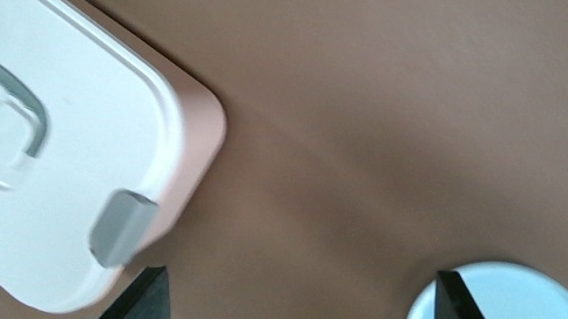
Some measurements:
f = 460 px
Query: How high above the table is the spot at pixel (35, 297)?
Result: about 15.6 centimetres
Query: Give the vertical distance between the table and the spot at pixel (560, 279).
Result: about 0.0 centimetres
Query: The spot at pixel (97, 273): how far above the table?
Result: about 15.4 centimetres
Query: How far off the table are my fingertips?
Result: about 30.7 centimetres
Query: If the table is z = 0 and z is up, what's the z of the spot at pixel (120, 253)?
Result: about 15.5 centimetres
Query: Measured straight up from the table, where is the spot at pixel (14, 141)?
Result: about 15.5 centimetres
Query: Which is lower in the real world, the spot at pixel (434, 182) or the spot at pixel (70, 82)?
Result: the spot at pixel (434, 182)
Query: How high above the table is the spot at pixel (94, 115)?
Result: about 15.5 centimetres
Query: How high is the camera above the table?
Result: about 45.9 centimetres
